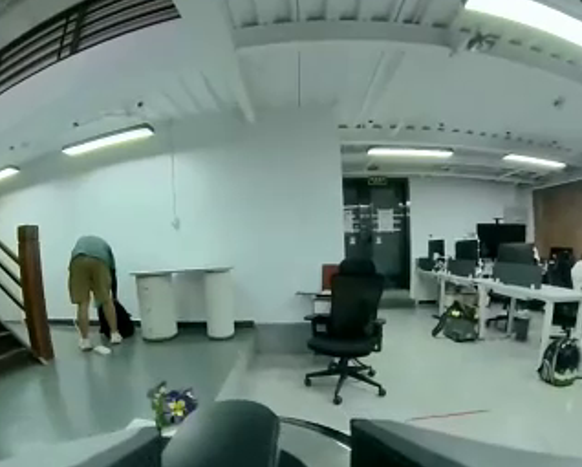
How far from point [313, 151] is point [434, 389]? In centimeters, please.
267.9 centimeters.
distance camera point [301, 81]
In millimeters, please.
2735 millimeters.
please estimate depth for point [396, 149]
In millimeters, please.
3524 millimeters.
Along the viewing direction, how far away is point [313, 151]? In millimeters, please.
3195 millimeters.
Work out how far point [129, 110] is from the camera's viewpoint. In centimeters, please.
276.3 centimeters.
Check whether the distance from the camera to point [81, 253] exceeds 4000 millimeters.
No.
